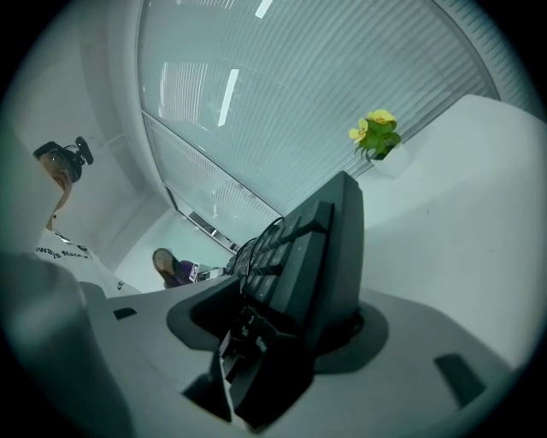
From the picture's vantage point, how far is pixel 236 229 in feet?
4.019

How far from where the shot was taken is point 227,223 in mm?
1229

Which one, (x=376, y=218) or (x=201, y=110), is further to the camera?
(x=201, y=110)

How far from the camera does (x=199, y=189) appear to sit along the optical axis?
3.334ft

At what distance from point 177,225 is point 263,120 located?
2.447m

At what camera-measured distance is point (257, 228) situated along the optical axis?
39.41 inches

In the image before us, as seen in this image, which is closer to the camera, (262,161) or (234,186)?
(262,161)

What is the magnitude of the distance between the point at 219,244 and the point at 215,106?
2209 millimetres

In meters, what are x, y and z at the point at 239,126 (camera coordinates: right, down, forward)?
(-0.138, -0.369, 0.457)

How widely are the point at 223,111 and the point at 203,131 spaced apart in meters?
0.193

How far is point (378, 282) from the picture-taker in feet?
0.492

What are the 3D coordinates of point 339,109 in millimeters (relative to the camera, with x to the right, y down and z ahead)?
(182, -292, 272)

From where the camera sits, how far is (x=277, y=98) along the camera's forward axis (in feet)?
1.078

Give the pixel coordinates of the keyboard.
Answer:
(299, 266)

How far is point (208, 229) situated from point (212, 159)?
1.879 meters

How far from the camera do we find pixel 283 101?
0.327 metres

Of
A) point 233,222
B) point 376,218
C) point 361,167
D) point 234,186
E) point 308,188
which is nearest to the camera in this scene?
point 376,218

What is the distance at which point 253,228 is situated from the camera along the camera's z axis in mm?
1036
